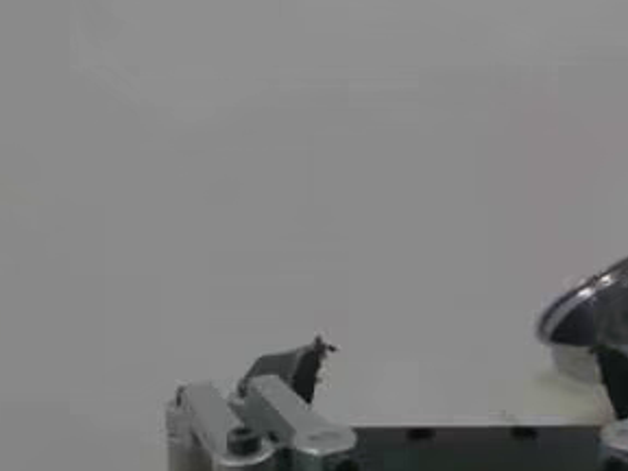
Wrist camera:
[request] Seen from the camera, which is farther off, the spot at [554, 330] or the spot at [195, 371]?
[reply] The spot at [195, 371]
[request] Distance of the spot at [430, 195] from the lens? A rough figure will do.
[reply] 70 centimeters
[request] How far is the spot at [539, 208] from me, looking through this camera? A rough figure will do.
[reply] 70 centimeters
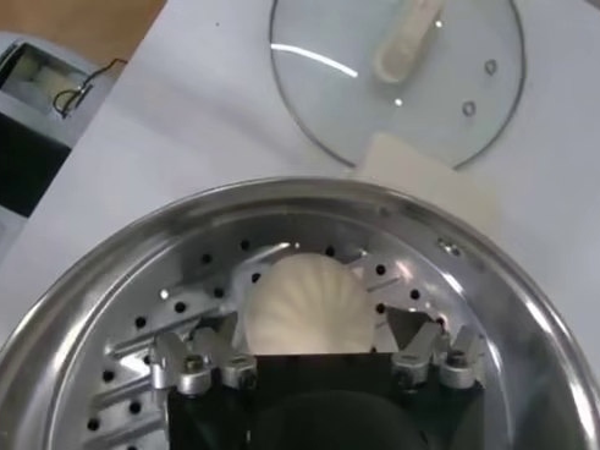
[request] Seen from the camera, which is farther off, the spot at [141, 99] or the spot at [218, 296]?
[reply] The spot at [141, 99]
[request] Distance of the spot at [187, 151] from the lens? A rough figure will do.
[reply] 40 centimeters
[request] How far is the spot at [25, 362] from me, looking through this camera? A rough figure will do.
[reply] 23 centimeters
